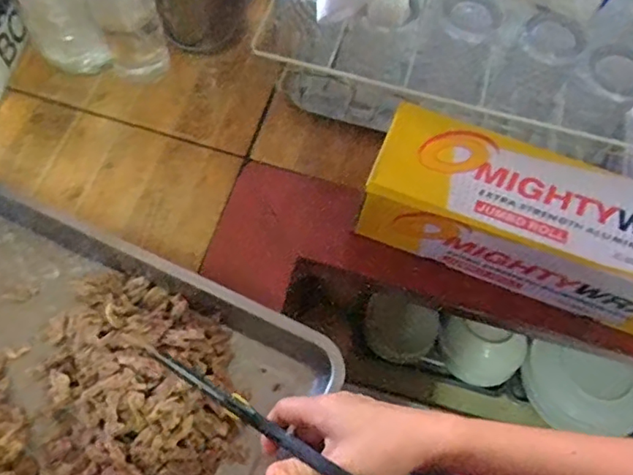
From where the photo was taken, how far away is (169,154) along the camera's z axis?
649 mm

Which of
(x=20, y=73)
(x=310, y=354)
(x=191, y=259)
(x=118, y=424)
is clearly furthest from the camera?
(x=20, y=73)

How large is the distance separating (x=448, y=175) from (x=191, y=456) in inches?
13.57

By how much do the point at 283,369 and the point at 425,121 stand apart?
279 millimetres

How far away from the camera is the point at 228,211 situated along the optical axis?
627mm

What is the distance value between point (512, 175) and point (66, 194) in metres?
0.47

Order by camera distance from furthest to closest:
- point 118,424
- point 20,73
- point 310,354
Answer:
point 20,73 → point 310,354 → point 118,424

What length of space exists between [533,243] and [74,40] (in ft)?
1.74

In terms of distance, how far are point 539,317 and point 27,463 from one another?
0.52 metres

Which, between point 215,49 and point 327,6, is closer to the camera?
point 327,6

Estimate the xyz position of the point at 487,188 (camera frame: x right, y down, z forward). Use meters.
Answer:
(0.158, -0.046, 0.525)

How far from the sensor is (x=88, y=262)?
23.04 inches

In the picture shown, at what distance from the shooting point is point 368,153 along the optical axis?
0.66 metres

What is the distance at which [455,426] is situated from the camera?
1.289ft

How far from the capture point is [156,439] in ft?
1.64

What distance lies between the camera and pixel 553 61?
536 millimetres

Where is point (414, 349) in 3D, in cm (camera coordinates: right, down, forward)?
(20.3, 23.1, 118.7)

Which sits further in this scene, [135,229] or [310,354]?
[135,229]

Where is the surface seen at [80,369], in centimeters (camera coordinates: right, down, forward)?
(-21.4, 11.9, 52.0)

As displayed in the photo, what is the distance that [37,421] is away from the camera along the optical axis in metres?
0.53

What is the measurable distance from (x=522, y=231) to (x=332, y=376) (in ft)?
0.71

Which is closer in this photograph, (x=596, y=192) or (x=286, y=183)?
(x=596, y=192)

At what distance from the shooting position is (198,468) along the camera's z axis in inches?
20.04
